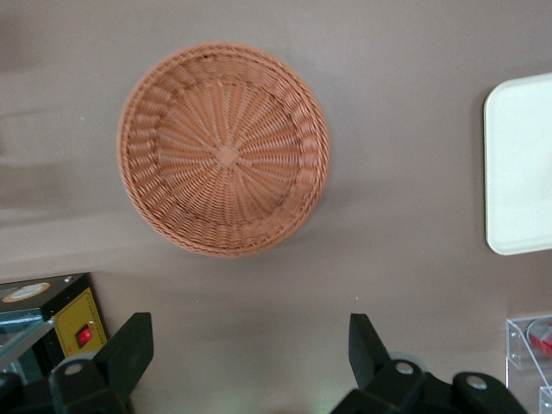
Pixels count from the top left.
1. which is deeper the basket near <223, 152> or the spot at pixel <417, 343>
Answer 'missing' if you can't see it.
spot at pixel <417, 343>
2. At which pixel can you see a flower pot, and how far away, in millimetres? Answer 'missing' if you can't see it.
missing
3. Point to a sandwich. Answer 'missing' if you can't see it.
missing
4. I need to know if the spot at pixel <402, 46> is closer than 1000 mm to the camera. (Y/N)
Y.
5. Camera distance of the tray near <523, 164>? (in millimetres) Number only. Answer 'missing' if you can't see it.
505
